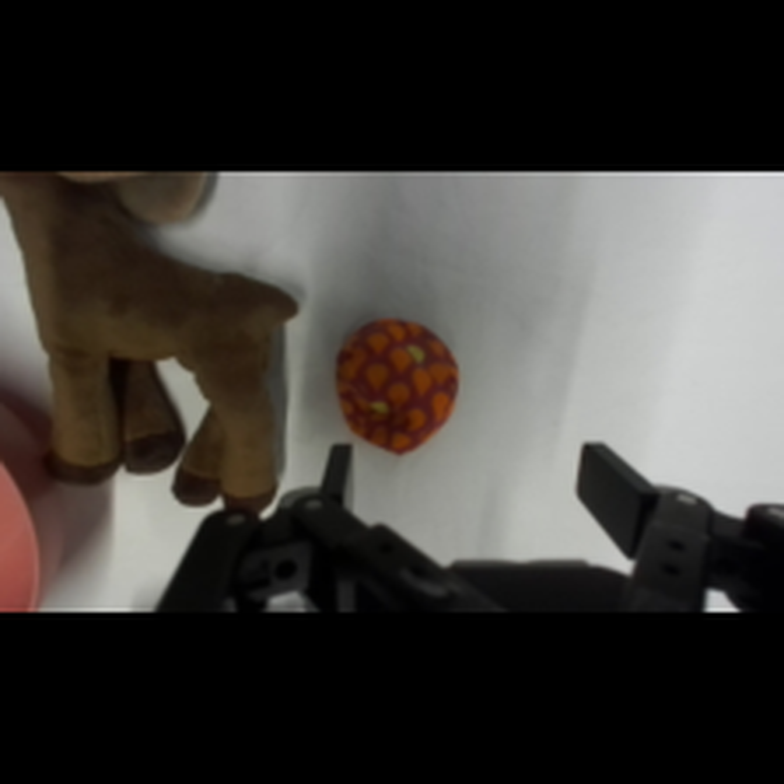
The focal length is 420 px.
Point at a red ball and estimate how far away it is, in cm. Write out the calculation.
Location: (397, 386)
Edges: (397, 320), (397, 453)
Span in pixels = 453 - 320 = 133 px
Real span ≈ 6.6 cm
Distance = focal length * real span / span in pixels = 420 * 6.6 / 133 = 20.8 cm
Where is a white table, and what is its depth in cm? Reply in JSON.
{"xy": [596, 299], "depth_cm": 25.2}
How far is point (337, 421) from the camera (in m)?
0.246
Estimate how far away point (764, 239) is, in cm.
25.8
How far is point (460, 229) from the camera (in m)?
0.234
